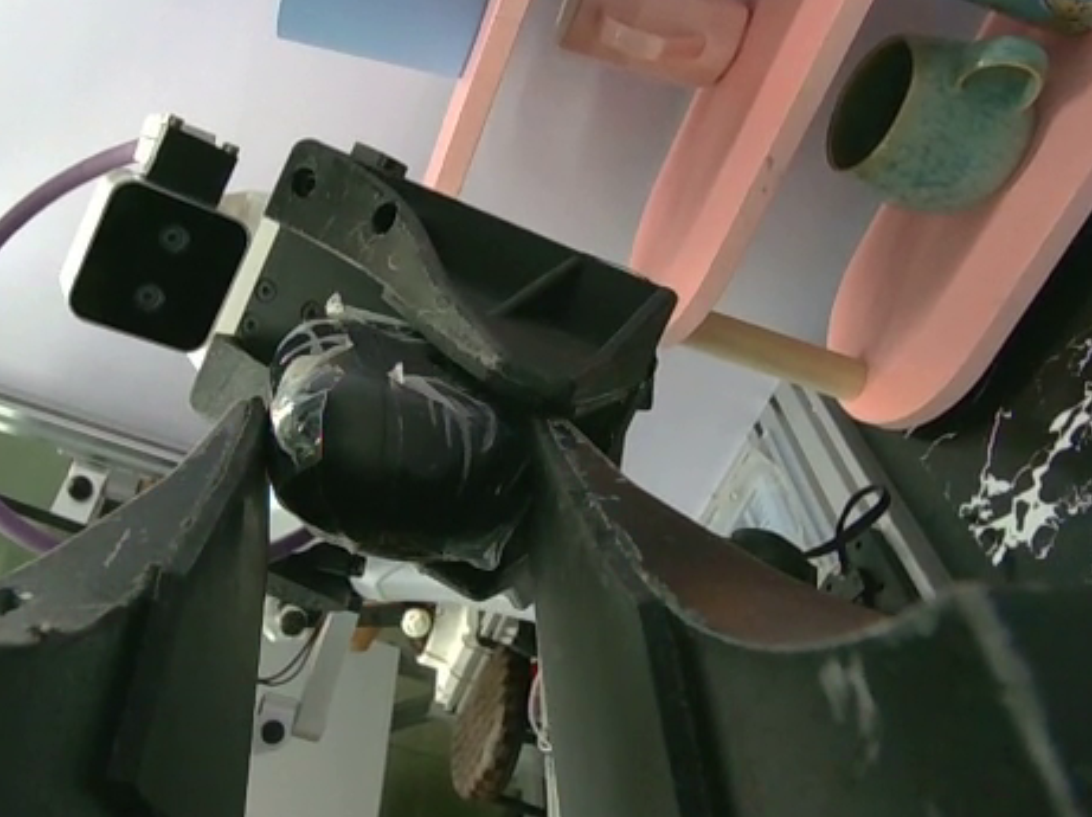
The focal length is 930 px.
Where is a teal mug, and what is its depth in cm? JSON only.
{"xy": [934, 119], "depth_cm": 53.3}
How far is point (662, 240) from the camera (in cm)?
63.4
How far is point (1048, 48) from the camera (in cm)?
55.4
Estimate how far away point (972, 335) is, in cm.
54.6
